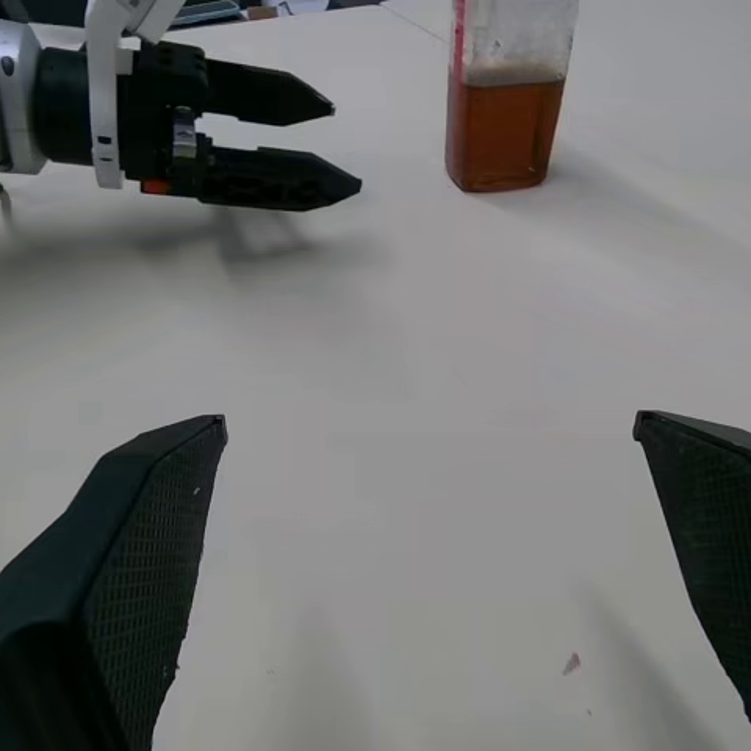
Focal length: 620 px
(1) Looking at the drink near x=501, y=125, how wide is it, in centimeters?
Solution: Approximately 5.7 cm.
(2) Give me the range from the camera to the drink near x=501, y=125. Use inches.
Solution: The camera is 12.9 in from the drink near x=501, y=125.
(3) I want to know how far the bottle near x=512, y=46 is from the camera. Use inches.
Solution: Around 12.0 in.
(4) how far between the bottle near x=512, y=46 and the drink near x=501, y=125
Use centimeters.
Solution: It comes to 3.8 cm.
